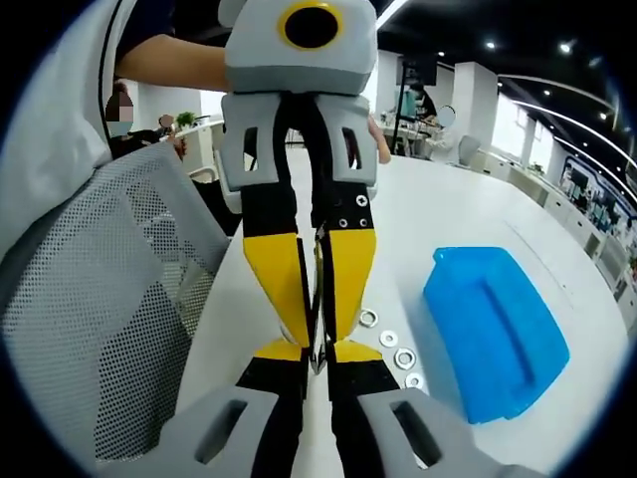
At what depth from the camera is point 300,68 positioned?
0.249 ft

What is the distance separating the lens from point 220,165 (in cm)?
8.1

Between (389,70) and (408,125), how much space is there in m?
2.28

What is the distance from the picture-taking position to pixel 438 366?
13.5 cm

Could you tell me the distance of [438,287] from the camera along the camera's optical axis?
0.17 meters

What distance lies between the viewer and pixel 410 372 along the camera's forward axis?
13.4cm

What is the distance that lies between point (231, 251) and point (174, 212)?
8.6cm

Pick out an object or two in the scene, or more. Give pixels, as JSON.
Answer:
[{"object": "mesh chair", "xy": [119, 299]}, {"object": "blue container", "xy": [495, 330]}]

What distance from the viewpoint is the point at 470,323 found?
0.398ft

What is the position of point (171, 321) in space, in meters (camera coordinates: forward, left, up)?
(0.169, 0.155, -0.081)

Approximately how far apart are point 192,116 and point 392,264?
4.00 m

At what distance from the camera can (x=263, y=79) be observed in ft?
0.26

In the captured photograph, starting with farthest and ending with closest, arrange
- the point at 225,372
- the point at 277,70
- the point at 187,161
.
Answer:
the point at 187,161 → the point at 225,372 → the point at 277,70

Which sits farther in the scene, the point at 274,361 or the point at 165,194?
the point at 165,194

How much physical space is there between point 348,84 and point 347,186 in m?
0.06

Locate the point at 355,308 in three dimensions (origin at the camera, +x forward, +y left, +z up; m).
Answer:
(0.082, -0.014, -0.026)

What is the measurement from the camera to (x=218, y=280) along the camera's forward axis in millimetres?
204

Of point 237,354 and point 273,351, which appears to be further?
point 237,354
